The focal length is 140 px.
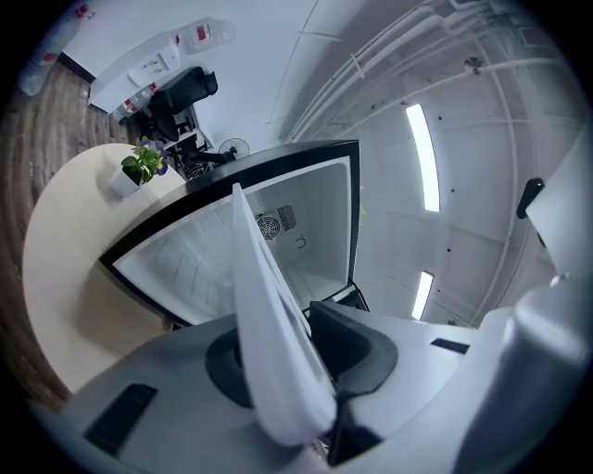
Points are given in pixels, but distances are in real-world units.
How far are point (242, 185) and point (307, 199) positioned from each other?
27.0 centimetres

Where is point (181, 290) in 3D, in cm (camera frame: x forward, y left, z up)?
(25.2, 26.3, -12.3)

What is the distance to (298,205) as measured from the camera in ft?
1.445

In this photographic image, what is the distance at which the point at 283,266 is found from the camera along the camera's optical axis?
530mm

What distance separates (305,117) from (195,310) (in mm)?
4038

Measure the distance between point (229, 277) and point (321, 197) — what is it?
1.249 feet

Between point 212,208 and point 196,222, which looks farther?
point 196,222

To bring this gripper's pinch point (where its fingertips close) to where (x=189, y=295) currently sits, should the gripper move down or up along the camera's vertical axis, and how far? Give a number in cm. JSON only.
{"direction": "down", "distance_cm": 9.0}

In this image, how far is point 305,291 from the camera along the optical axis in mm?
433

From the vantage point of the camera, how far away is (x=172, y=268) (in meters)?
0.251

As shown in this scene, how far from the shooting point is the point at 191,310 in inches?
10.09

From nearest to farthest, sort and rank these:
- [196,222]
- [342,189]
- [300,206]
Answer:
[342,189] → [196,222] → [300,206]

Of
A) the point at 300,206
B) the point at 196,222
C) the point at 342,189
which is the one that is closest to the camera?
the point at 342,189

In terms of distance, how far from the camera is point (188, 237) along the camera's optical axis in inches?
12.47

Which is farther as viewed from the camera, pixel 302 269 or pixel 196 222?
pixel 302 269

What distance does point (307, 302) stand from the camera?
403mm

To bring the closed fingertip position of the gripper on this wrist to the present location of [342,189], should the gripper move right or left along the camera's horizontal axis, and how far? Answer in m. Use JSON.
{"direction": "right", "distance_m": 0.073}

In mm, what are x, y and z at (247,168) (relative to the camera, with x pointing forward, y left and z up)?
(153, 59, 82)

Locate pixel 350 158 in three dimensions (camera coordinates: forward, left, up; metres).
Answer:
(0.195, -0.084, 0.122)

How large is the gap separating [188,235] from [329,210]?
0.365 meters

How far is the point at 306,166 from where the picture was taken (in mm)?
176

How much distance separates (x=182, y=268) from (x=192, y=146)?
2.472 metres

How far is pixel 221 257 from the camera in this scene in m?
0.392

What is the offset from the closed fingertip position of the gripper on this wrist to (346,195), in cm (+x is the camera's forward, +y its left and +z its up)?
(12.7, -8.0, 12.6)

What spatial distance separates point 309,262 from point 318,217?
0.663ft

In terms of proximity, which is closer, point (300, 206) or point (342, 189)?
point (342, 189)

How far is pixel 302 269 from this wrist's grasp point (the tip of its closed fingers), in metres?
0.397
